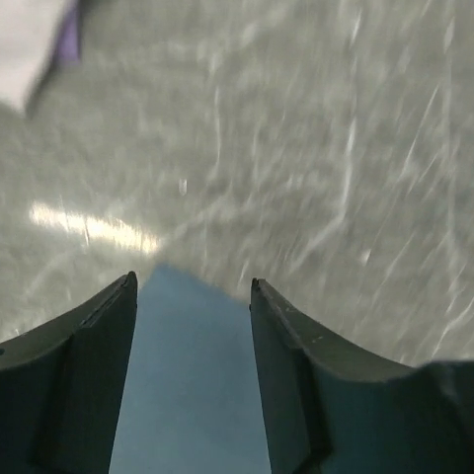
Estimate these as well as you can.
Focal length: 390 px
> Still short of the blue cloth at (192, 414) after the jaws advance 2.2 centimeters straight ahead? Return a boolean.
False
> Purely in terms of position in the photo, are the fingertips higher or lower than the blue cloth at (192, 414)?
Higher
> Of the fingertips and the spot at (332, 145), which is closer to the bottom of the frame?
The fingertips
